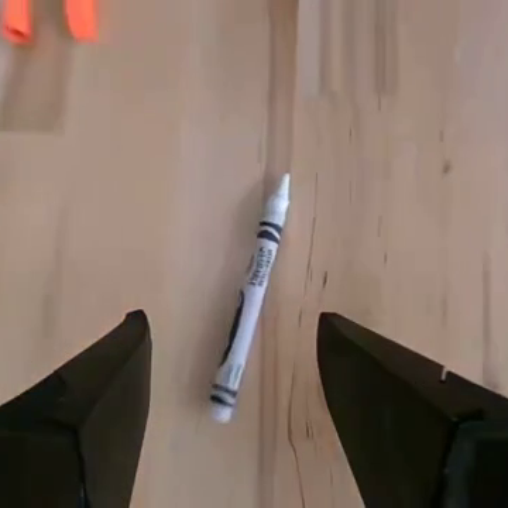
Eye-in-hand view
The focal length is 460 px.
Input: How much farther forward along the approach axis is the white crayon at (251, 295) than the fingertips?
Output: 5.3 cm.
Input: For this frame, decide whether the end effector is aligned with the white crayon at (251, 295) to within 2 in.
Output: Yes.
